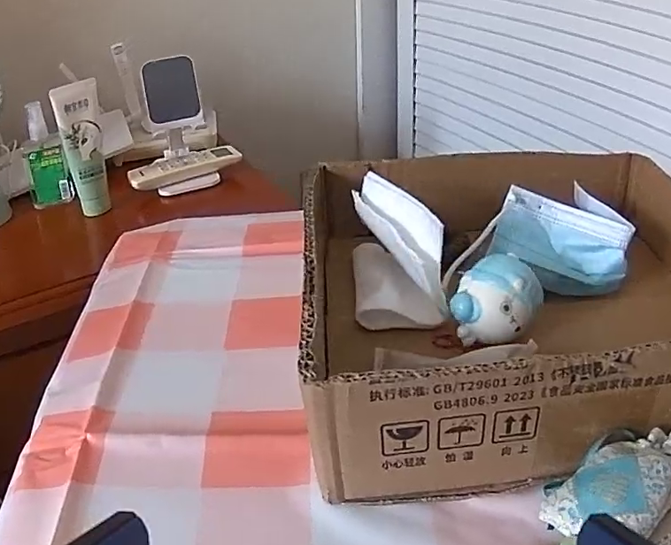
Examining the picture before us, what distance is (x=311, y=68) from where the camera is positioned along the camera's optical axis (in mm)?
1076

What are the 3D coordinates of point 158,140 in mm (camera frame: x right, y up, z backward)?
(-241, 184, -870)

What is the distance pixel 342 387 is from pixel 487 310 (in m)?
0.118

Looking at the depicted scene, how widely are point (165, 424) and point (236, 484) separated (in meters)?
0.061

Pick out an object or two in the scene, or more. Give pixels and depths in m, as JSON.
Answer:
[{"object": "toy", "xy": [494, 308], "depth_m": 0.341}, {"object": "box", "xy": [547, 423], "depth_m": 0.274}, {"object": "desk", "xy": [202, 459], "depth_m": 0.327}, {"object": "masks", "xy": [557, 246], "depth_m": 0.409}]

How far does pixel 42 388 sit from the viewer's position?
639 mm

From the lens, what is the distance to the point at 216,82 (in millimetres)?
1016

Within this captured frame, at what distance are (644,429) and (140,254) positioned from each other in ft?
1.299

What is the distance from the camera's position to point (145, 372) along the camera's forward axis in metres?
0.388

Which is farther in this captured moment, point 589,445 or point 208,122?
point 208,122

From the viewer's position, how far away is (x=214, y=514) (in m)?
0.297

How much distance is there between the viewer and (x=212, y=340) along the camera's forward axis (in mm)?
417

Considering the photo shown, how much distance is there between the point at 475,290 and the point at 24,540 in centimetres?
26.8

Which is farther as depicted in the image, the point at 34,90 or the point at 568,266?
the point at 34,90

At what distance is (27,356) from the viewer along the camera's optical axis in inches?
24.33

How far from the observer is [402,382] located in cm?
25.7

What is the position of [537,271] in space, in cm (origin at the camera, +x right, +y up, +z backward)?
(12.6, 0.3, -39.9)

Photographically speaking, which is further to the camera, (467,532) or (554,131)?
(554,131)
